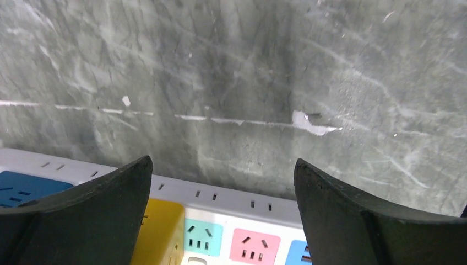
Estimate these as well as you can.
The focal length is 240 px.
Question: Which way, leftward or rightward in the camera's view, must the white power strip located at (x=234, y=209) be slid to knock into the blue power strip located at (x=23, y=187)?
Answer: leftward

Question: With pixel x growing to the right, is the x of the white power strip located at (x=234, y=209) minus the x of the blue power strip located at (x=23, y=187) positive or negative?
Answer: positive

